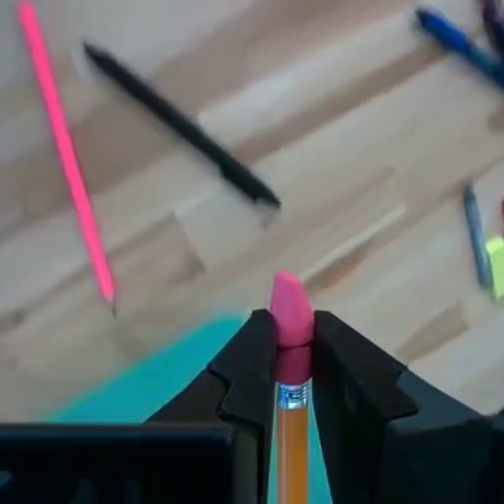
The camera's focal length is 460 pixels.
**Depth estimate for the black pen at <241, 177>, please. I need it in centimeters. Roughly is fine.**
Around 29 centimeters

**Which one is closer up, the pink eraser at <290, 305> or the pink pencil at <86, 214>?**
The pink eraser

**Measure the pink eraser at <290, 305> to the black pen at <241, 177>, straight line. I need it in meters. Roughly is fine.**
Around 0.20 meters

